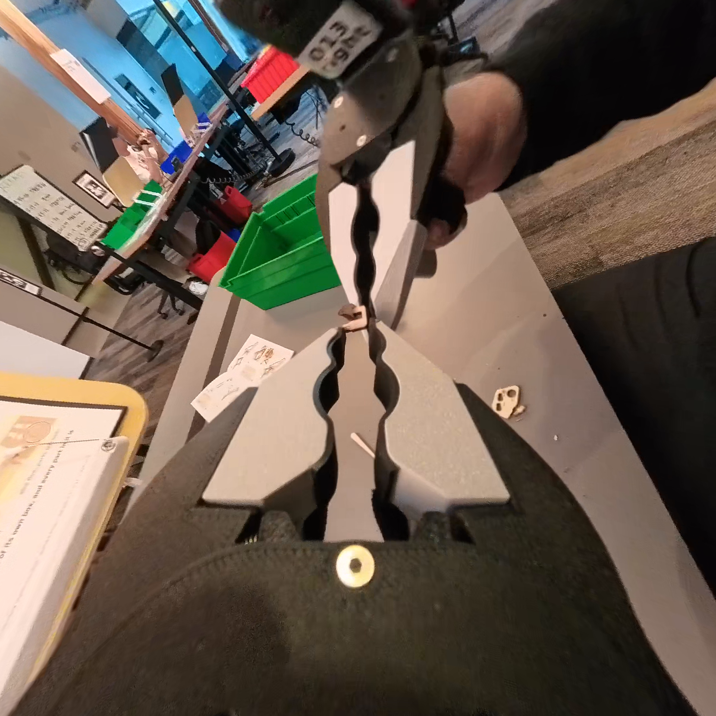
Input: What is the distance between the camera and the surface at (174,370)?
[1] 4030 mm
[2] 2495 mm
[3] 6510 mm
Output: [2] 2495 mm
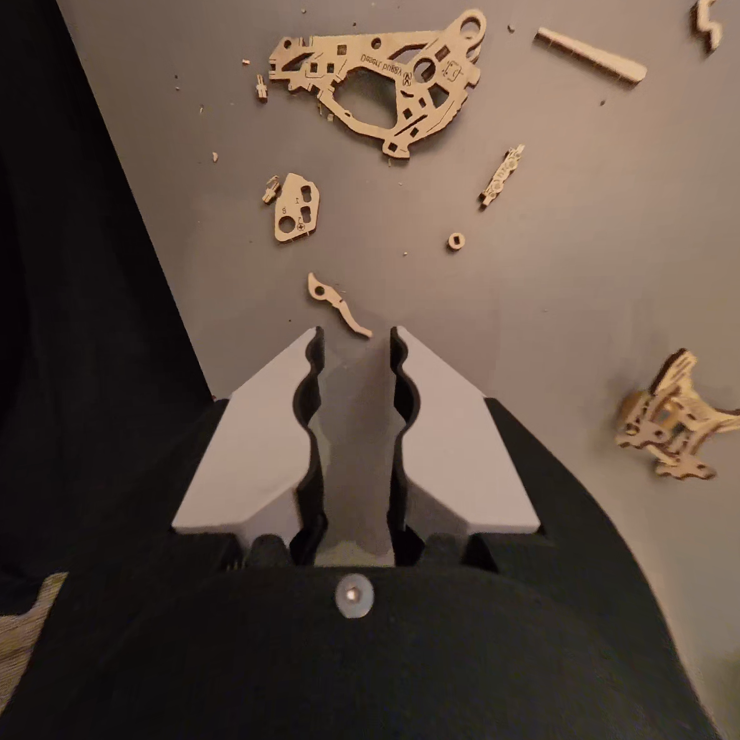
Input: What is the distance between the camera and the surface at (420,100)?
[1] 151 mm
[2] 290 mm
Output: [1] 151 mm
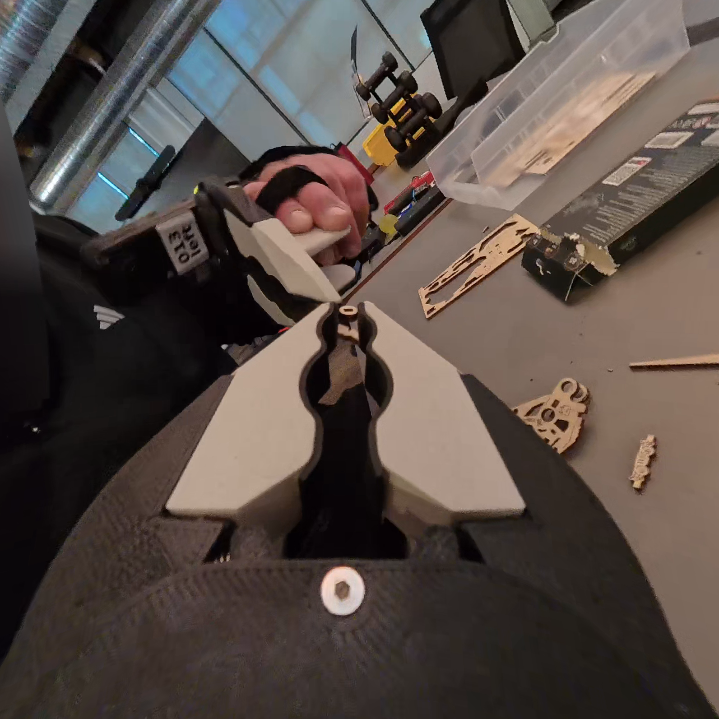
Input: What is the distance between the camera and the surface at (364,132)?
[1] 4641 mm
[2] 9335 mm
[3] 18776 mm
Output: [1] 4641 mm
